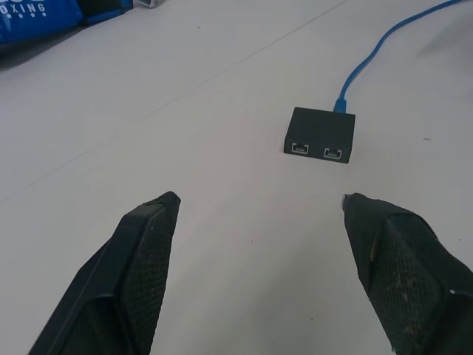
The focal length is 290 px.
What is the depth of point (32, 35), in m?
0.448
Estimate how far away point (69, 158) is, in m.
0.283
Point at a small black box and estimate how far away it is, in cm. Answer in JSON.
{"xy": [321, 134], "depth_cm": 23.2}
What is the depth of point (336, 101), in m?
0.270
